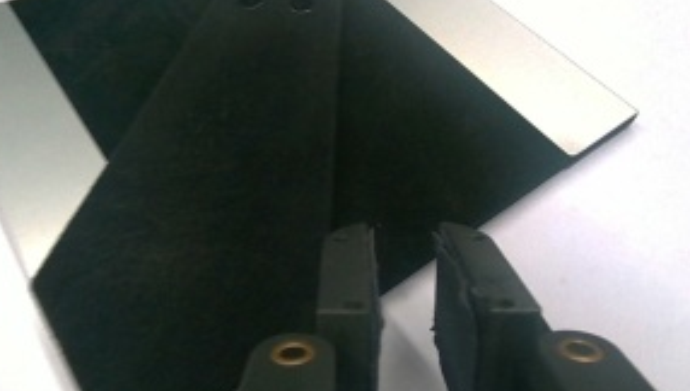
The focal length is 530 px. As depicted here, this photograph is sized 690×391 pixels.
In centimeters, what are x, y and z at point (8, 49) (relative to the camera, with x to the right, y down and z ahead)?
(-11.0, -4.7, 17.6)

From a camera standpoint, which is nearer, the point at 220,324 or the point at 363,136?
the point at 220,324

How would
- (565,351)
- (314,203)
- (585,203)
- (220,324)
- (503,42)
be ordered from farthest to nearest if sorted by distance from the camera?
(503,42) > (585,203) > (314,203) > (220,324) > (565,351)

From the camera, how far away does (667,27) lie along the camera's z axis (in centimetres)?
17.6

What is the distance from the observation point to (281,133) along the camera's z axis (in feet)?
0.439

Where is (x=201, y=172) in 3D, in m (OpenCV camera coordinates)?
(-0.033, -0.005, 0.123)

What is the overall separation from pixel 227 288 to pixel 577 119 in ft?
0.374

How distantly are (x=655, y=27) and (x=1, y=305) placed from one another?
211mm

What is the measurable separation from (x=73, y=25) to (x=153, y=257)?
113 millimetres

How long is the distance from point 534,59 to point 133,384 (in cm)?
14.7

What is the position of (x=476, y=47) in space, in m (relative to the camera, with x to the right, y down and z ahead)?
(0.043, -0.048, 0.172)

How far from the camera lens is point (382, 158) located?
144 mm

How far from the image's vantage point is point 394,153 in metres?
0.146

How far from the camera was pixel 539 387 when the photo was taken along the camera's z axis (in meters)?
0.065

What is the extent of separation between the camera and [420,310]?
123mm

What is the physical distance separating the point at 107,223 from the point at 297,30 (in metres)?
0.090

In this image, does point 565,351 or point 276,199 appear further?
point 276,199

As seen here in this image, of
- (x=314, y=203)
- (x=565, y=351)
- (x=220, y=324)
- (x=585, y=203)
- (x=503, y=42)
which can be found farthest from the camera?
(x=503, y=42)

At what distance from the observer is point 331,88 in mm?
153

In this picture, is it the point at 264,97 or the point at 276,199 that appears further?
the point at 264,97

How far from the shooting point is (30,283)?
129 millimetres

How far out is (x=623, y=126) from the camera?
0.502 feet

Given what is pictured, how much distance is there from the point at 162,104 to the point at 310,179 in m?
0.051
